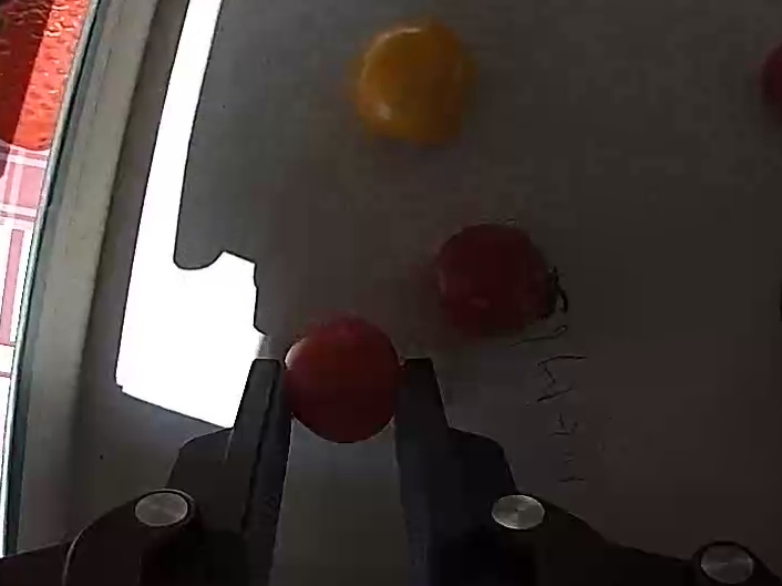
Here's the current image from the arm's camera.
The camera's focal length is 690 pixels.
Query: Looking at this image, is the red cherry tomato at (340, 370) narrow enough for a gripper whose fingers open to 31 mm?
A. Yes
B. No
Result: A. Yes
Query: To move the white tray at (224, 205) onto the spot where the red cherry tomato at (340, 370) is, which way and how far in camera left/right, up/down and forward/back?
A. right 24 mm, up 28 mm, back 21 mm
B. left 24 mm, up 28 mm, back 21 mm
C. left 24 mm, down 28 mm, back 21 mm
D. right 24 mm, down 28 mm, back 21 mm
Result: D. right 24 mm, down 28 mm, back 21 mm
